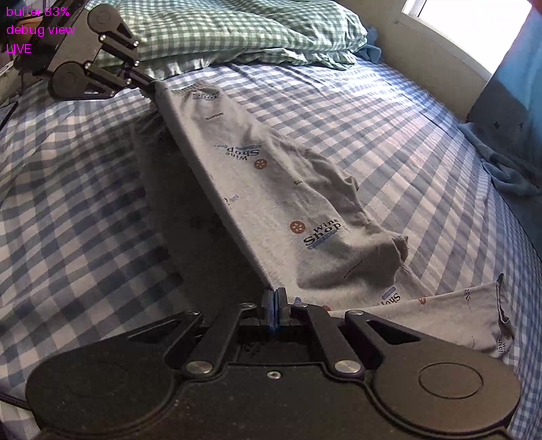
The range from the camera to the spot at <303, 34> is 0.51 metres.
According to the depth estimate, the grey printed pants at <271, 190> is 0.25 metres from the camera.
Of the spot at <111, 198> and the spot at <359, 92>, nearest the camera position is the spot at <111, 198>.
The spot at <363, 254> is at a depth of 0.22 metres.
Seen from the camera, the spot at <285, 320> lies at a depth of 0.10 metres.
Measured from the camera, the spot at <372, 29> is 0.77 metres away.
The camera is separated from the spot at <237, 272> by 0.24 metres.
